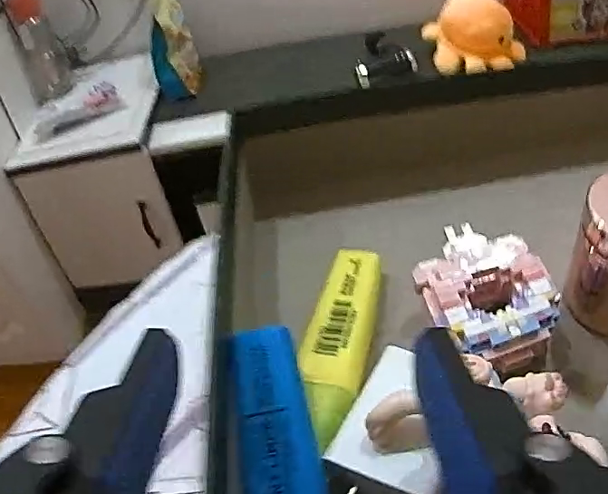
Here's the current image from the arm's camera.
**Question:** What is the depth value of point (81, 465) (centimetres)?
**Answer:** Approximately 7.1 cm.

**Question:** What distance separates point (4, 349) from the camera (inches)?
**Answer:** 43.2 in from the camera.

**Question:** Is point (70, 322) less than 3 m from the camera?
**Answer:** yes

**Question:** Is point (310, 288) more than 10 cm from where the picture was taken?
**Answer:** yes

